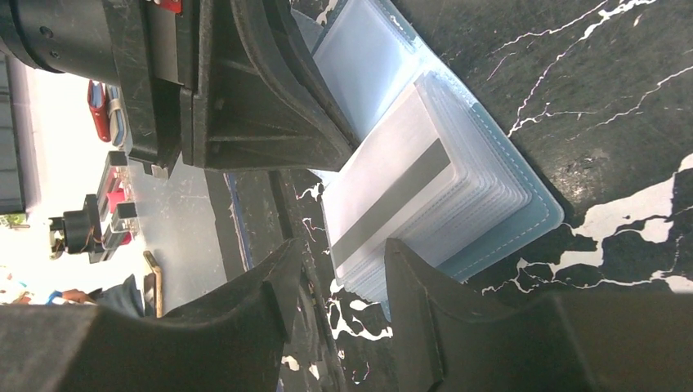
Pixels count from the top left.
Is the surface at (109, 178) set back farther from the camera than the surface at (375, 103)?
yes

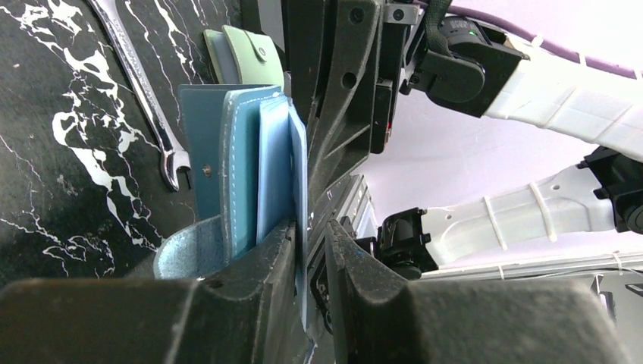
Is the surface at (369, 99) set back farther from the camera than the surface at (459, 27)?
no

